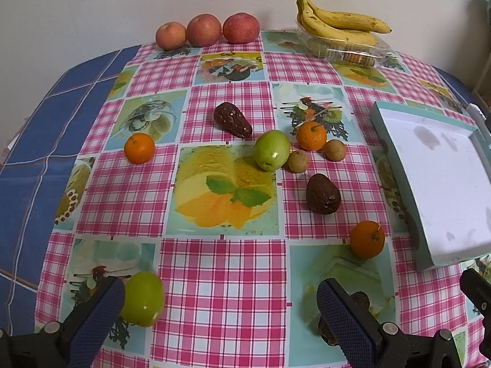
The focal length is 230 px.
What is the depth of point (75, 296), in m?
0.212
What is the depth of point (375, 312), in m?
0.169
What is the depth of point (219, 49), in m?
0.391
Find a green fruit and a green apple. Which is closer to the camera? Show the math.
Green fruit: pixel (144, 292), depth ~ 17.6 cm
Green apple: pixel (272, 148), depth ~ 22.4 cm
Compare the depths: 17.6 < 22.4
Closer to the camera: green fruit
